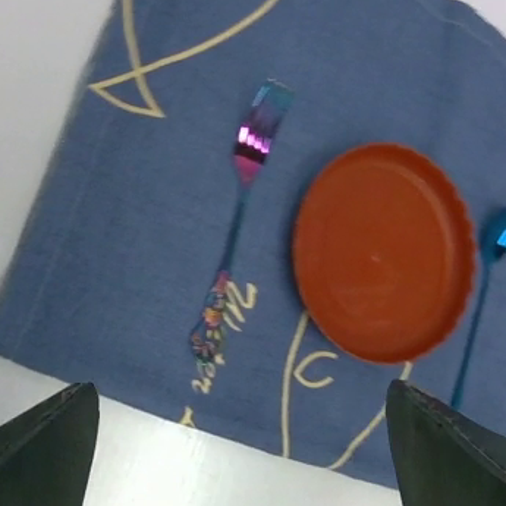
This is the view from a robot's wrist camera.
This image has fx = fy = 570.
(1) How far should the hand move laterally to line up with the spoon handle at (484, 280) (inches)?
Solution: 8.8 in to the right
(2) Sideways adjustment for the plate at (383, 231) (inches)?
Solution: 4.6 in to the right
(3) distance from fingertips to the fork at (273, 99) (inches)?
Solution: 12.8 in
(4) From the fingertips, how far forward (along the gripper axis) is the plate (inches)?
Solution: 10.8 in
(5) How far in front of the end effector tip, along its axis, is the spoon handle at (484, 280) (inches)?
Solution: 11.1 in
